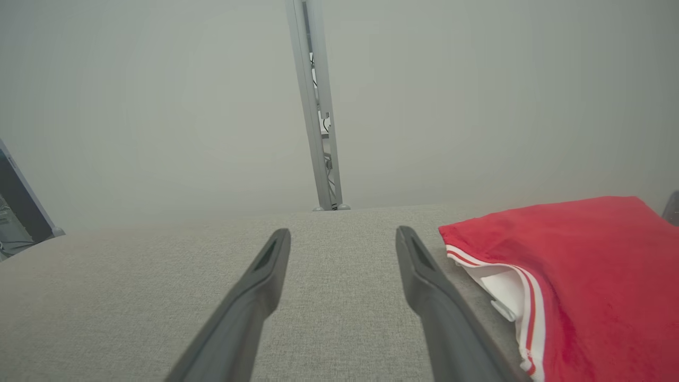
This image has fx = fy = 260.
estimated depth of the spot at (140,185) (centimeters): 77.8
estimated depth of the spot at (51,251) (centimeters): 43.4
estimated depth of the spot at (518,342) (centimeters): 19.6
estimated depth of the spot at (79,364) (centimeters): 23.7
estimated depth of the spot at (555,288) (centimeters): 20.2
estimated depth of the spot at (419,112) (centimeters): 62.6
